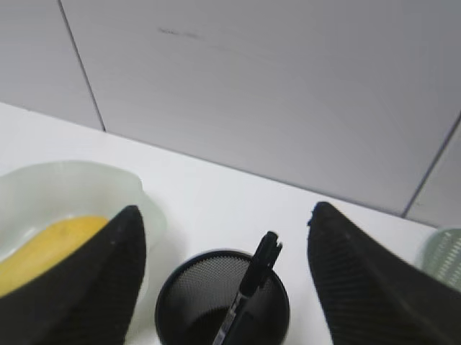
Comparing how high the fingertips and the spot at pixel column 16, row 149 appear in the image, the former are lower.
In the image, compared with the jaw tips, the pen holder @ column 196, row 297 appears lower.
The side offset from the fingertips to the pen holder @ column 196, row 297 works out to 2 cm to the left.
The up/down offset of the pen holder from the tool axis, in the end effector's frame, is 11 cm down.
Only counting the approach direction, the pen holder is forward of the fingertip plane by 8 cm.
